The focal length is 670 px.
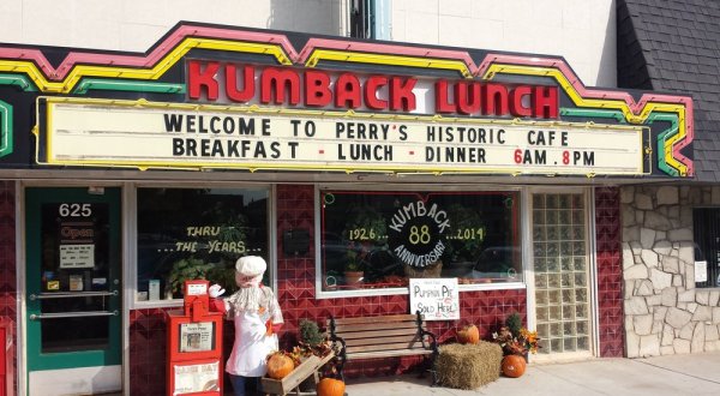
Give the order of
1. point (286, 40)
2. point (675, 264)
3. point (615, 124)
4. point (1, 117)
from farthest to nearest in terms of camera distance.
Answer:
point (675, 264), point (615, 124), point (286, 40), point (1, 117)

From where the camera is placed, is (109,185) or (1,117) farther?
(109,185)

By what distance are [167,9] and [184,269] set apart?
311 cm

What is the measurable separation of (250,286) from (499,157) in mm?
3097

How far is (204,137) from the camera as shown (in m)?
6.33

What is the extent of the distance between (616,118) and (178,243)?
17.8 feet

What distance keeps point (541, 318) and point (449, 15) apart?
14.4 ft

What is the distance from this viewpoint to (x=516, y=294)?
8.84 meters

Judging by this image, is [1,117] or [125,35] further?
[125,35]

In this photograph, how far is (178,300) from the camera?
740 cm

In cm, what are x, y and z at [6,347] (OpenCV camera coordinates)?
(-341, 144, 642)

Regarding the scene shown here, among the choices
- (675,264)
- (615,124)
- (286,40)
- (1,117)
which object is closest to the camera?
(1,117)

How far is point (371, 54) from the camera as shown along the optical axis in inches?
276

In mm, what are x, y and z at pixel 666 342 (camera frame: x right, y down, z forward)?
(4353, 2053, 9461)

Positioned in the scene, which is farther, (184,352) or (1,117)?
(184,352)

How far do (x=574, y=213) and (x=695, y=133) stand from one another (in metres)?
1.92

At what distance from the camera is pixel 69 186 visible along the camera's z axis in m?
7.24

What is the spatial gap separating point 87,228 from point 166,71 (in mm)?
2214

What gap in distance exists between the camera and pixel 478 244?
885 cm

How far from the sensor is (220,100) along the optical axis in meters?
6.44

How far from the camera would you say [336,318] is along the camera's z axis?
314 inches

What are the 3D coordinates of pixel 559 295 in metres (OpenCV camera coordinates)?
(2.76, 1.35, 9.20)

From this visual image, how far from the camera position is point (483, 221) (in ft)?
29.1
